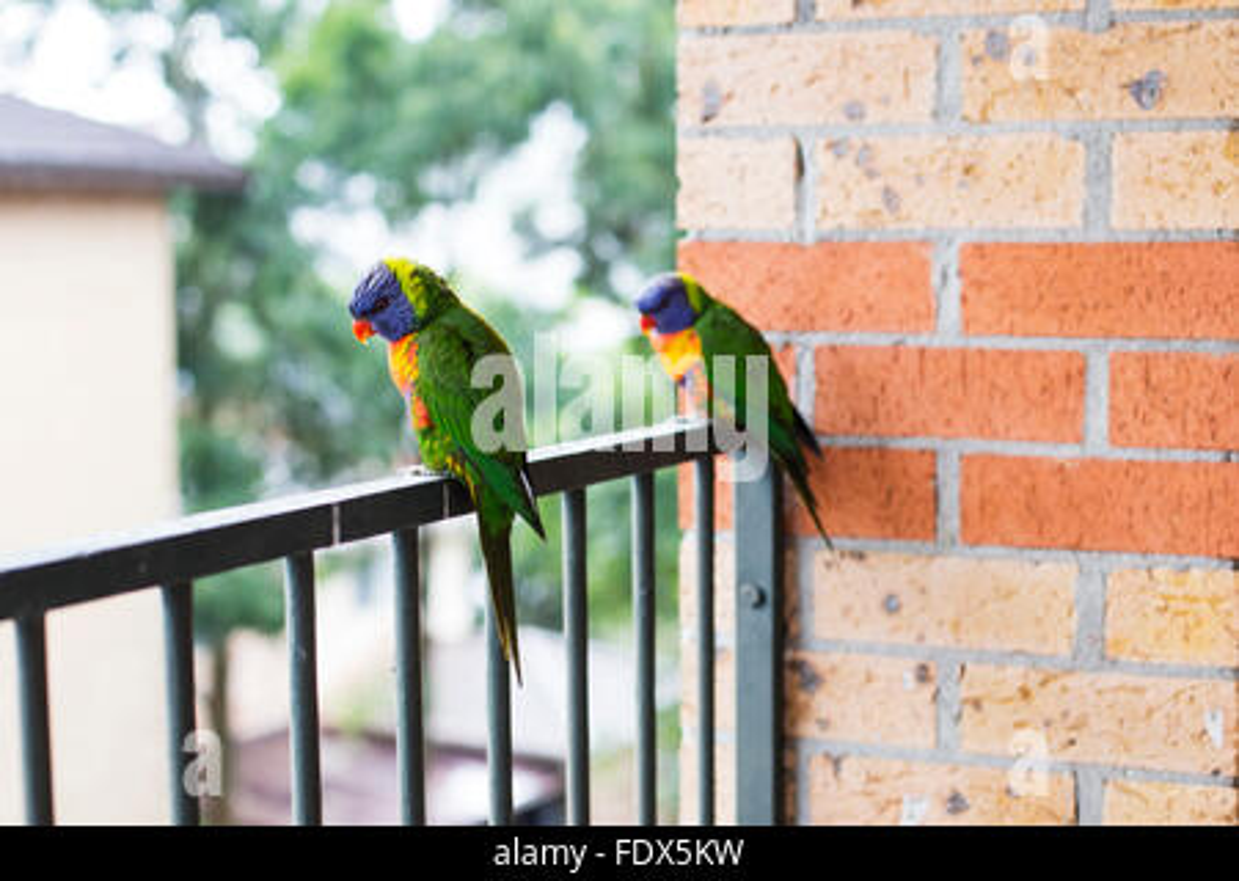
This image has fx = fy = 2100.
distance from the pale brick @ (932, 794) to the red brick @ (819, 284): 1.4 feet.
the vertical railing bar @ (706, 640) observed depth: 5.6 feet.
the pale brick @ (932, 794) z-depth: 5.7 feet.
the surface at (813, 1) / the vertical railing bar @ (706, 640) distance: 1.7 feet.
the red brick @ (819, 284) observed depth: 5.7 feet.
